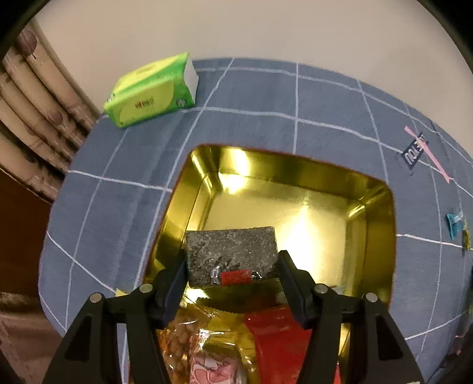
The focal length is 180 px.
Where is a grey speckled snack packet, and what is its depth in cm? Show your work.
Position in the image: (231, 254)
Edges: (186, 260), (277, 249)
Apparent size = sqrt((277 - 186)^2 + (260 - 249)^2) = 92 px
Actual size ≈ 5.4 cm
Depth = focal length * actual size / apparent size = 180 * 5.4 / 92 = 10.6 cm
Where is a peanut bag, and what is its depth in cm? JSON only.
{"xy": [183, 340], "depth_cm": 10.2}
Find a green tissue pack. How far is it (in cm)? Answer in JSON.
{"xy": [151, 92], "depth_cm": 18.9}
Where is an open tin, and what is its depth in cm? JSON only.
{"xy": [296, 183], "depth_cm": 16.1}
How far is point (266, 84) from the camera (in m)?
0.232
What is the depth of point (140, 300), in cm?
6.1
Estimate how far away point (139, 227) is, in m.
0.172
